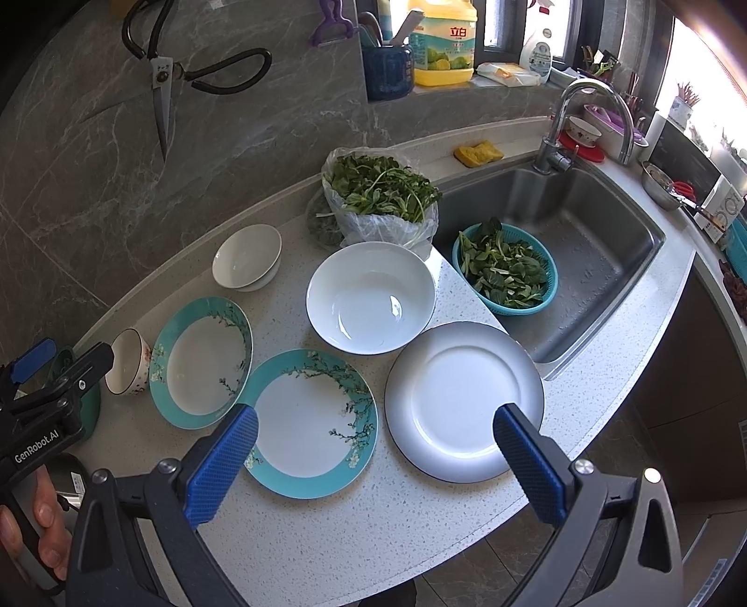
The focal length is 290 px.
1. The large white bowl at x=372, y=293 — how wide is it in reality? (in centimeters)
15.3 centimeters
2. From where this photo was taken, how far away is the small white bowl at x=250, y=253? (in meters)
0.410 meters
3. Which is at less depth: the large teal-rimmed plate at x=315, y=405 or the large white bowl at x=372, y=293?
The large teal-rimmed plate
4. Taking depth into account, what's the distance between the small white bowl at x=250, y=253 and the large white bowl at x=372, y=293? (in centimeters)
20.5 centimeters
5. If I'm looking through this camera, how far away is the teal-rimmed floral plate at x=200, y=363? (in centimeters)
36.6 centimeters
